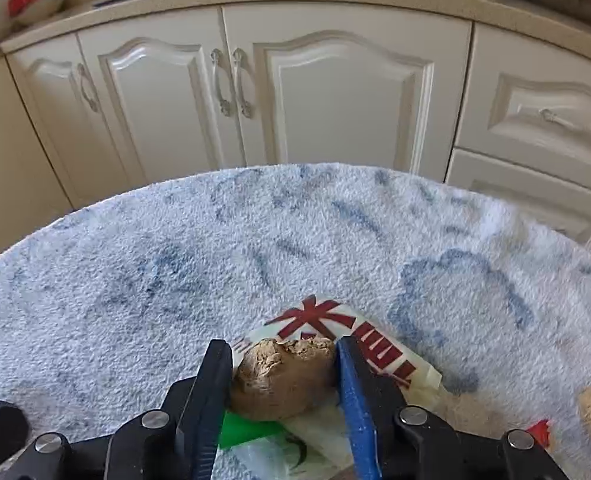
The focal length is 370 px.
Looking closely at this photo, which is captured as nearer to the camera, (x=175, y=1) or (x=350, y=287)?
(x=350, y=287)

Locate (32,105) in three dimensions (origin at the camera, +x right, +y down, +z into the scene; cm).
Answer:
(-78.1, -41.5, 83.7)

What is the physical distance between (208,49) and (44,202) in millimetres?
878

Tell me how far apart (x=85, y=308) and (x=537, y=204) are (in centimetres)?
67.7

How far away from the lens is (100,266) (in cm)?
18.7

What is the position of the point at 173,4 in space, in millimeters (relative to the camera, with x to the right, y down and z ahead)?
(-209, -419, 522)

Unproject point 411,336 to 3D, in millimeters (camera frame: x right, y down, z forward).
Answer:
(50, 41, 149)

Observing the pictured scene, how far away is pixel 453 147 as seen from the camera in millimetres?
556

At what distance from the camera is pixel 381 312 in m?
0.159

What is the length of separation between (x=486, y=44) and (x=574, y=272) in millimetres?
404

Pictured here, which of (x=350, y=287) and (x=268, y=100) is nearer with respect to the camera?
(x=350, y=287)

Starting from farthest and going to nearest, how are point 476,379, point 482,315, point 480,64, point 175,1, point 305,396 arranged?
point 175,1
point 480,64
point 482,315
point 476,379
point 305,396

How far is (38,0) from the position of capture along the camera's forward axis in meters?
0.947

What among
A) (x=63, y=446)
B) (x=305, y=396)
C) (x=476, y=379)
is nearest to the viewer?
(x=63, y=446)

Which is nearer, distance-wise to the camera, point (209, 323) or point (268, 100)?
point (209, 323)

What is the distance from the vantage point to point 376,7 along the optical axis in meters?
0.440

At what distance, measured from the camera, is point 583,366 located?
0.414 ft

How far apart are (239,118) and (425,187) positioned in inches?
20.87

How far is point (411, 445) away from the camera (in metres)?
0.071

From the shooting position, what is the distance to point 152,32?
580 mm

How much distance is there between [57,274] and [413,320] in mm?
198

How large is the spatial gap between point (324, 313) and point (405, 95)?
48.4cm

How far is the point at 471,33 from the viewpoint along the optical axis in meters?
0.414
